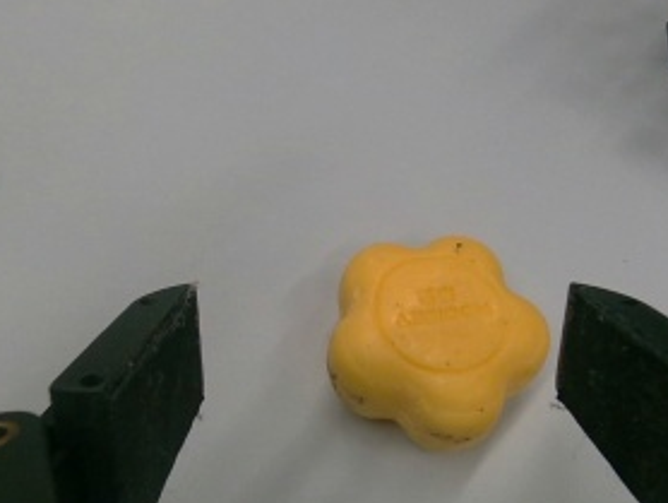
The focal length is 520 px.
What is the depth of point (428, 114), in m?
0.24
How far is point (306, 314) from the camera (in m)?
0.18
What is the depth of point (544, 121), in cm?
24.1
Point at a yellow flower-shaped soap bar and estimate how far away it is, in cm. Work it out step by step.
Position in the image: (438, 340)
Edge pixels: (341, 289), (526, 382)
Size in pixels = sqrt((526 - 341)^2 + (382 - 289)^2) = 207 px
Real size ≈ 5.8 cm
Depth = focal length * real size / size in pixels = 520 * 5.8 / 207 = 14.6 cm
